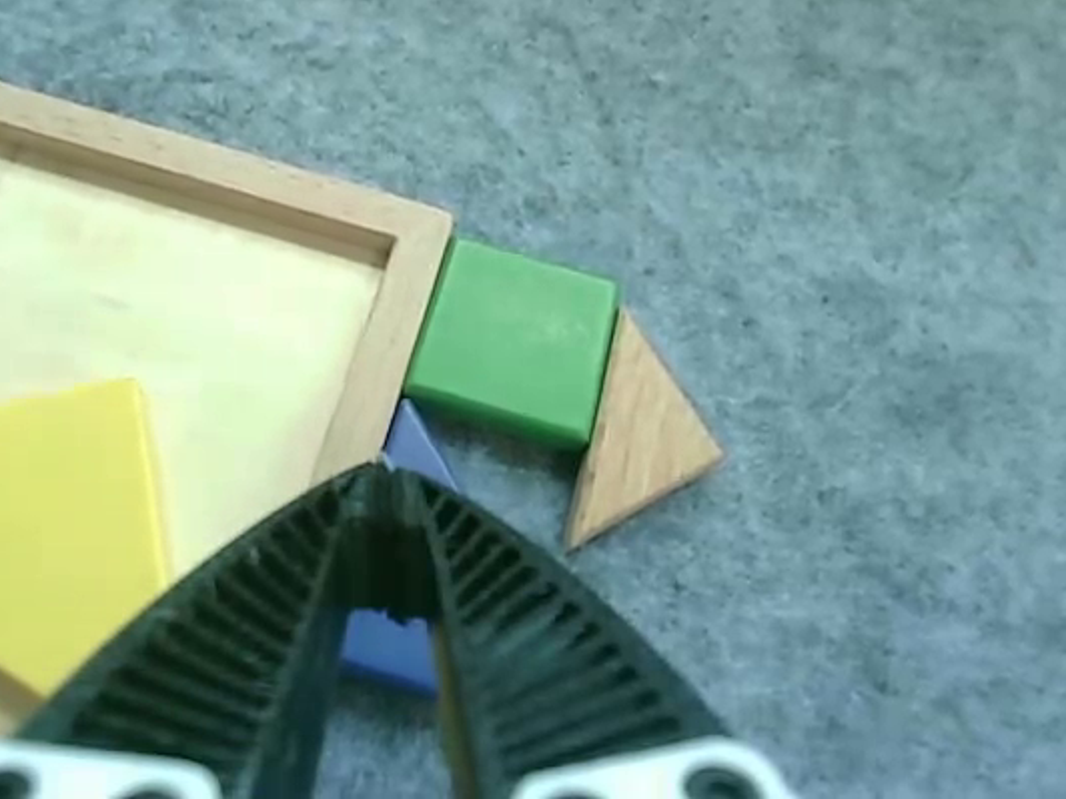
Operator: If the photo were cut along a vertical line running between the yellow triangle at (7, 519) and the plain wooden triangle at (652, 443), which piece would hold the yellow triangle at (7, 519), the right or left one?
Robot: Left.
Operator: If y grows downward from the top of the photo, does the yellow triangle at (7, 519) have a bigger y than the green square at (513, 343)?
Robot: Yes.
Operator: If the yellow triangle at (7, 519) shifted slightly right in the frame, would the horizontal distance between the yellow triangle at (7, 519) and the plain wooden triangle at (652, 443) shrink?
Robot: Yes.
